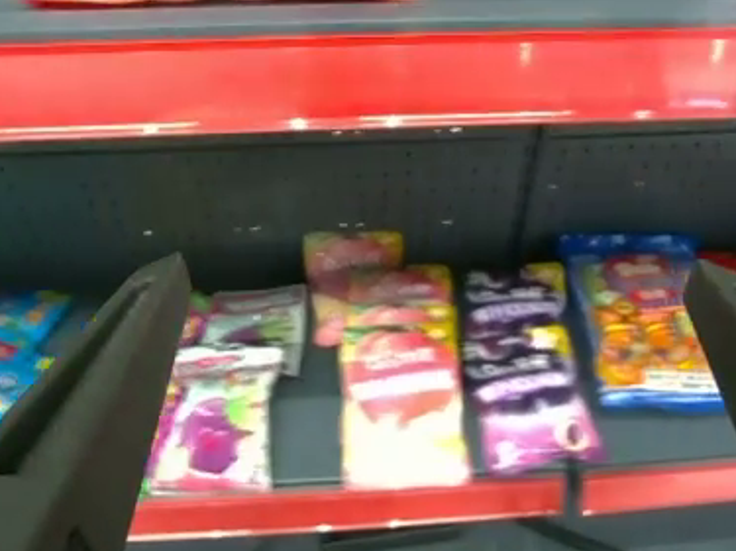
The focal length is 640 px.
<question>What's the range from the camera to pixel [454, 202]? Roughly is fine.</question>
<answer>71cm.</answer>
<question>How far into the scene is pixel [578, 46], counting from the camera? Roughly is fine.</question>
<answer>29cm.</answer>
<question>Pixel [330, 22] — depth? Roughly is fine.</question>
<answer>29cm.</answer>
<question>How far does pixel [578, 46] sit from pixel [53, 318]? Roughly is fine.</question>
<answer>61cm.</answer>
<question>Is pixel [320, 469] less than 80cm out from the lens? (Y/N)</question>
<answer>Y.</answer>
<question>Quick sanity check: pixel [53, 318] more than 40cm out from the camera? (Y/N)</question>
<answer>Y.</answer>
